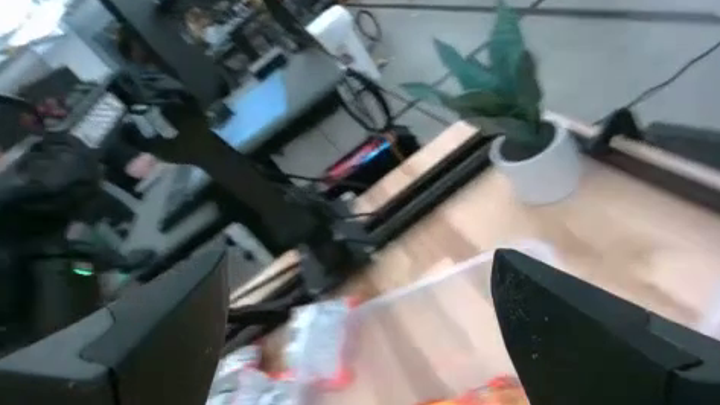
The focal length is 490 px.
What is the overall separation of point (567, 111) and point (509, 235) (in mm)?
1872

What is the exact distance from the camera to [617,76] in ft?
7.561

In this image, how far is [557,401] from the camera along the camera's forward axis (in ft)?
0.287

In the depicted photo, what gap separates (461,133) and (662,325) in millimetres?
846

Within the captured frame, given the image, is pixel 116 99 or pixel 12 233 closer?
pixel 12 233

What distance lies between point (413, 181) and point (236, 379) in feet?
1.399

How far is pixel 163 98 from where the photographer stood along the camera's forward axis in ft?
1.632

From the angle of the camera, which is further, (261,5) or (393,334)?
(261,5)

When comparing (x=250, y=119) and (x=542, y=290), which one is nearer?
(x=542, y=290)

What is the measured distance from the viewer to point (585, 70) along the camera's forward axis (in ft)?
8.156

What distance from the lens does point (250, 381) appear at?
69.0 centimetres

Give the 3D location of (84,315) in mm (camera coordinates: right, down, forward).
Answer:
(-151, 62, 259)

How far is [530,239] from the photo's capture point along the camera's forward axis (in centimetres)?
63.4

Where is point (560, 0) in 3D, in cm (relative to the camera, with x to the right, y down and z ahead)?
(126.8, -128.4, 320.4)

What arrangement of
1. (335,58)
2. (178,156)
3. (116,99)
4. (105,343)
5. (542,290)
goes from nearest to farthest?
1. (105,343)
2. (542,290)
3. (116,99)
4. (178,156)
5. (335,58)

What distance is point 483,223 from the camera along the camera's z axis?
2.325 feet

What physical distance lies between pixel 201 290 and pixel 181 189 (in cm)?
131.4

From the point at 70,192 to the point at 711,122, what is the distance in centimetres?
208.1

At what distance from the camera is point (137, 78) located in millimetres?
463

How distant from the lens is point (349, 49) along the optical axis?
358.9 centimetres

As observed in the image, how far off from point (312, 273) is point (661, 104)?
71.51 inches

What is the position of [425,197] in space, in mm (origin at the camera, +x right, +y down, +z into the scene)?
(103, -9, 811)

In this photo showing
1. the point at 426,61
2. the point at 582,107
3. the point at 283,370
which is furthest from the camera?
the point at 426,61
